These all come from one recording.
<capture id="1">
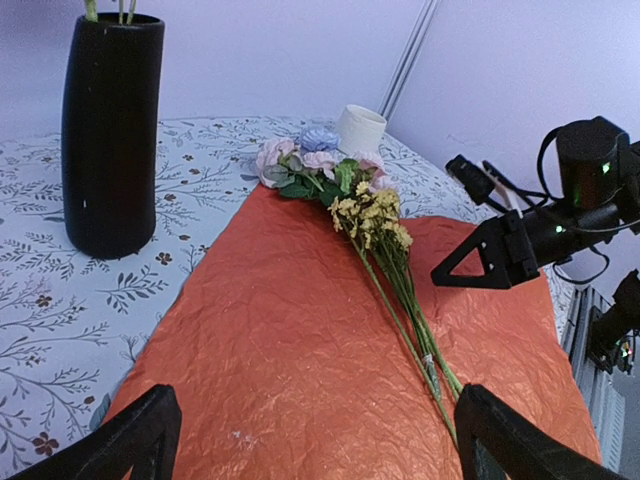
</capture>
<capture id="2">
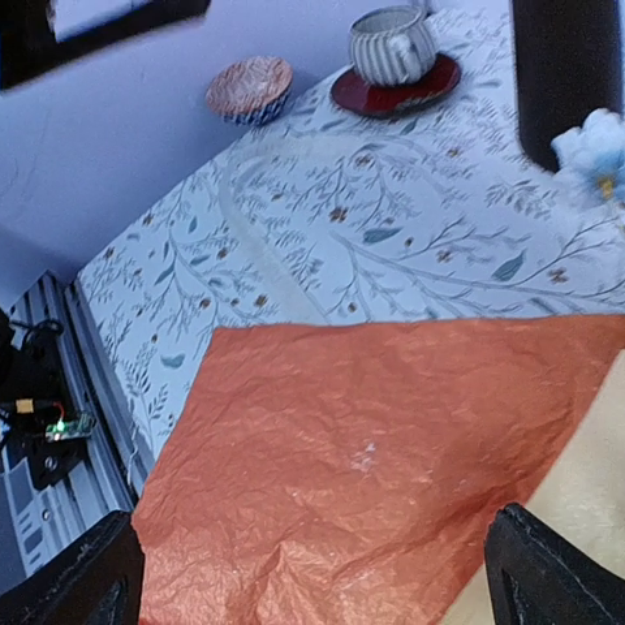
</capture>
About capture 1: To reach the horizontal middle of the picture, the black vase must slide right.
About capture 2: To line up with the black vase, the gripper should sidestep right.
